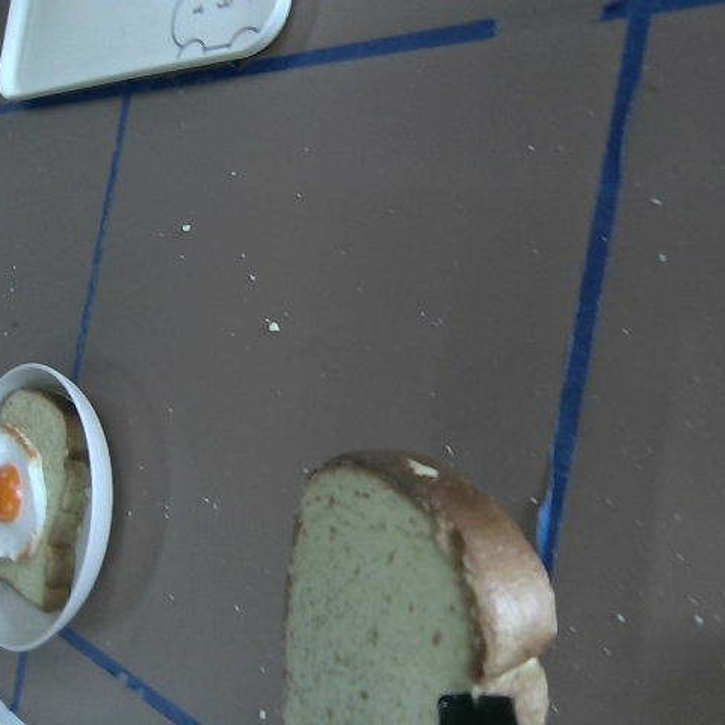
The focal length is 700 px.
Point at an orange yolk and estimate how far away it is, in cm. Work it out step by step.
Pixel: (3, 490)
Edges: (4, 465), (4, 521)
Span in the image = 521 - 465 = 56 px
Real span ~ 4.0 cm
Distance = focal length * real span / span in the image = 700 * 4.0 / 56 = 50.0 cm
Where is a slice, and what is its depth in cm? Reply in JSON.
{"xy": [420, 595], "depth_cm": 15.0}
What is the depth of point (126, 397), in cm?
48.8
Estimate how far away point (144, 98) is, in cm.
52.0
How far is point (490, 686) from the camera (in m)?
0.139
